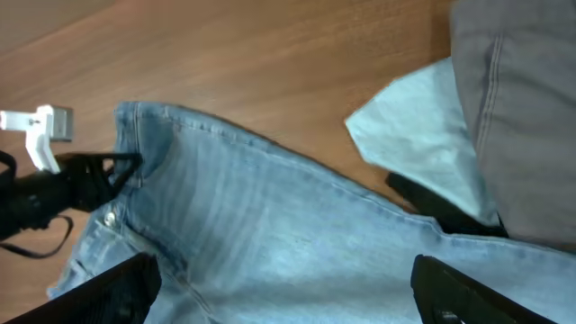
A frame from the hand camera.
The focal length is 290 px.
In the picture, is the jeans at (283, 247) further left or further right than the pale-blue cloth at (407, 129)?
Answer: left
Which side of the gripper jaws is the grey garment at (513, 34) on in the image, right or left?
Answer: right
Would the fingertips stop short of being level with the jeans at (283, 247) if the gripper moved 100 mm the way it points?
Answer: yes
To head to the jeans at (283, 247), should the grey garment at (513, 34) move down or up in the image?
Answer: down
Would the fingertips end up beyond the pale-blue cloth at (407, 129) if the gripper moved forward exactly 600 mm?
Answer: yes
